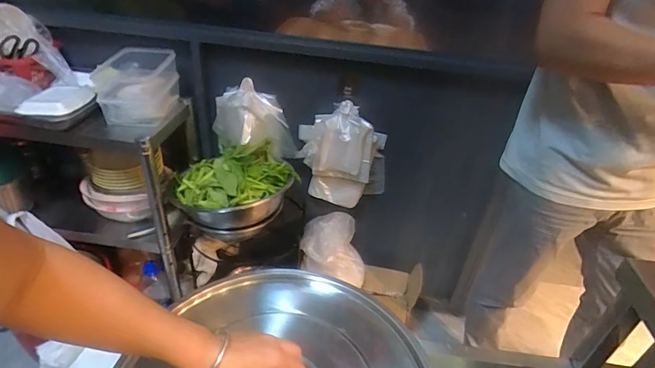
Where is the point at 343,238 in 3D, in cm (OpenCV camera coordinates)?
(5.4, 18.0, 136.3)

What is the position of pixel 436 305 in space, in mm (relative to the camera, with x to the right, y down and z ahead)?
(440, 488, 1657)

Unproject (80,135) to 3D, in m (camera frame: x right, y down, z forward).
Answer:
(-0.614, -0.120, 1.022)

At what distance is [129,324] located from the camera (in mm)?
392

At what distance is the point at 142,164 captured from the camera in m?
1.077

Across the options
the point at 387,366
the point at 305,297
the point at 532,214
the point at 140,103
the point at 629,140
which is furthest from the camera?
the point at 140,103

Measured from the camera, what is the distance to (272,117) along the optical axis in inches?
49.09

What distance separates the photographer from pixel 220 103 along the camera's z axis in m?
1.229

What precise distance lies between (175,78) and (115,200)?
38.6cm

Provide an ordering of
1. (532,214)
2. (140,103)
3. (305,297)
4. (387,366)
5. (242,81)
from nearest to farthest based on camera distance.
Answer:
1. (387,366)
2. (305,297)
3. (532,214)
4. (140,103)
5. (242,81)

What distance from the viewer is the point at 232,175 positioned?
44.58 inches

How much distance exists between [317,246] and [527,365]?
2.587ft

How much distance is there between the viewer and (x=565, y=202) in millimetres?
885

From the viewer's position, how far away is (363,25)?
8.081 ft

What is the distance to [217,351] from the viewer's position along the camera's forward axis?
1.415 ft

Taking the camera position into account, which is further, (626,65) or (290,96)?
(290,96)

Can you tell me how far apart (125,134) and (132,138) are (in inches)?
1.24

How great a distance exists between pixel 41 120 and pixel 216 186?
0.435 metres

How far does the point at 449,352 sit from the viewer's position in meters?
0.591

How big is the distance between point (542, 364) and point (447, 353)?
0.134 metres

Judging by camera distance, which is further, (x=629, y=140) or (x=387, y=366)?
(x=629, y=140)

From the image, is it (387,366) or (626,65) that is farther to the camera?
(626,65)

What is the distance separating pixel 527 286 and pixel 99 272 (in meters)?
0.974
